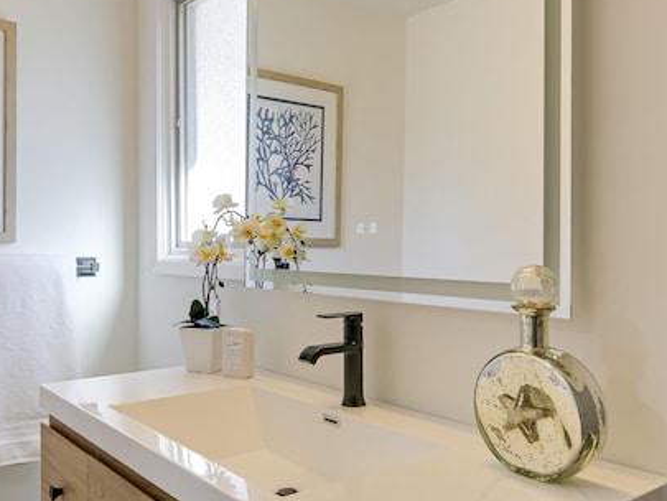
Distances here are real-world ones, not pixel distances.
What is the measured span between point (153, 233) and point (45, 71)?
61cm

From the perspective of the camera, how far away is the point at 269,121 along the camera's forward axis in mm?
1632

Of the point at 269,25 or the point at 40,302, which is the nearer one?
the point at 269,25

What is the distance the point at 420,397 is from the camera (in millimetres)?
1249

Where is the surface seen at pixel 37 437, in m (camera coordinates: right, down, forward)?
(-0.89, 0.56, 1.98)

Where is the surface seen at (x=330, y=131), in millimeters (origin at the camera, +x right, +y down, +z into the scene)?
(-7, -262, 1451)

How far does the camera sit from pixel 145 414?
4.46ft

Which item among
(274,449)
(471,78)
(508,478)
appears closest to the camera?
(508,478)

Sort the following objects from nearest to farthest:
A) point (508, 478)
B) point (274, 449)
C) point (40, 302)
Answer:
point (508, 478), point (274, 449), point (40, 302)

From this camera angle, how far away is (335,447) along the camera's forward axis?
4.12 feet

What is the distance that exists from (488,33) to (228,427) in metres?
0.96

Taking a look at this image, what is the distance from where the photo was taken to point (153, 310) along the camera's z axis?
2.21m

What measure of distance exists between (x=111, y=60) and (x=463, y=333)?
1.66 metres

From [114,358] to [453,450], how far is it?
157 cm

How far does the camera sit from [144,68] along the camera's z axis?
88.6 inches

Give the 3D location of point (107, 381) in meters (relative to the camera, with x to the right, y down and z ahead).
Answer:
(-0.53, 0.31, 1.55)

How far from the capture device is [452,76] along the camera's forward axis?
1179 millimetres

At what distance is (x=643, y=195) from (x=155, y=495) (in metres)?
0.86

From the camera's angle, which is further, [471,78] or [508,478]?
[471,78]

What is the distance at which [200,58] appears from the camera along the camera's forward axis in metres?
2.16

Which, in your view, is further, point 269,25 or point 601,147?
point 269,25

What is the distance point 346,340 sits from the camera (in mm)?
1287

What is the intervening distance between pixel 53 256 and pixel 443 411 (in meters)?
1.40
